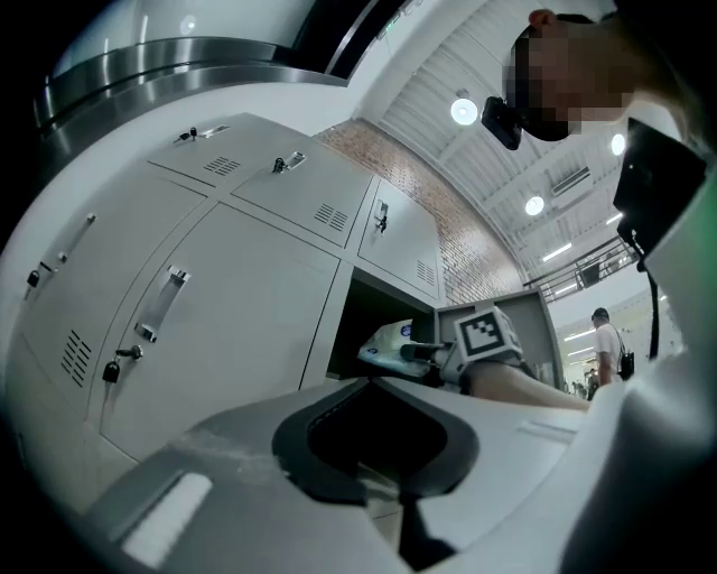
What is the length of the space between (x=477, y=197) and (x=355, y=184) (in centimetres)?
437.8

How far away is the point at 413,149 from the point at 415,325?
12.736 feet

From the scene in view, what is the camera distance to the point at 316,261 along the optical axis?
0.30m

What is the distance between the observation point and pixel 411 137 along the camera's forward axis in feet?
8.91

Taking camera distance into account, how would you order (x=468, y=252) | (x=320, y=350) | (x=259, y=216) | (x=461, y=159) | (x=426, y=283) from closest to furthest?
(x=320, y=350), (x=259, y=216), (x=426, y=283), (x=468, y=252), (x=461, y=159)

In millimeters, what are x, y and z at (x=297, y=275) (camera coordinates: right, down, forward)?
(-106, -23, 271)

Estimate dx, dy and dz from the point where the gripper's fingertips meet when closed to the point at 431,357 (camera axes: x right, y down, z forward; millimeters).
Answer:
(104, 54, 137)

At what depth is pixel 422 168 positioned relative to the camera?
7.926 feet

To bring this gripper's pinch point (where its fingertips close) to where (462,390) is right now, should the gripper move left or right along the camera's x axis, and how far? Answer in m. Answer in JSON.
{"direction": "right", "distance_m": 0.131}

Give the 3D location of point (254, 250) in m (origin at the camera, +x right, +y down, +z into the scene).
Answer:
(-0.174, -0.064, 0.248)

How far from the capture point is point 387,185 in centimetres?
57.0

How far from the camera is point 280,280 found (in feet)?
0.83

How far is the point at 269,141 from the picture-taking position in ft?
1.21

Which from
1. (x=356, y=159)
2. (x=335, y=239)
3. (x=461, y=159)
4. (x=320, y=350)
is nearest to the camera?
(x=320, y=350)

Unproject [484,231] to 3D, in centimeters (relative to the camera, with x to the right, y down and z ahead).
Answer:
(238.1, -111.8, 275.8)

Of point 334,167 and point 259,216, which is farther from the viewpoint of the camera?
point 334,167

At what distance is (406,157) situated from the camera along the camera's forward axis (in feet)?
7.39

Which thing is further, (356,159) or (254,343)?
(356,159)

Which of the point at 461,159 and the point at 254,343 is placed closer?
the point at 254,343

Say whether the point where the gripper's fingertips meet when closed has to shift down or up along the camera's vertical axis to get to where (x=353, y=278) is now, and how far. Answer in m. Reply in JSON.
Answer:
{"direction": "up", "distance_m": 0.076}

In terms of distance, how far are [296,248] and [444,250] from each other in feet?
4.96

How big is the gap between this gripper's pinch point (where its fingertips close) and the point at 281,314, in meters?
0.18

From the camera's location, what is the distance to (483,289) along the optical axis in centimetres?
163.9

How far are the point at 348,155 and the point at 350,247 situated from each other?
158.8 cm

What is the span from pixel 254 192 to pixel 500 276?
3.06 m

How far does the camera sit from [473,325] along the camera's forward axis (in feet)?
0.67

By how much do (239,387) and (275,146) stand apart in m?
0.58
